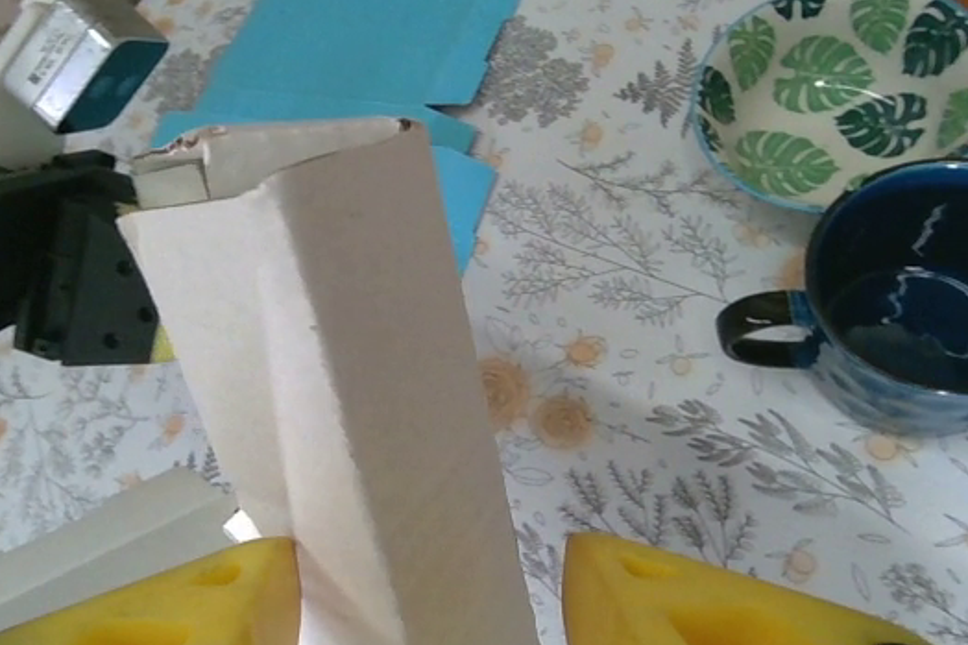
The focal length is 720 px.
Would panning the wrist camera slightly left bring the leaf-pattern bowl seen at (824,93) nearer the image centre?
no

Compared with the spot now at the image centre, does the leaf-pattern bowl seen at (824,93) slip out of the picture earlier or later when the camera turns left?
earlier

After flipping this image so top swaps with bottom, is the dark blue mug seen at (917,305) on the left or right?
right

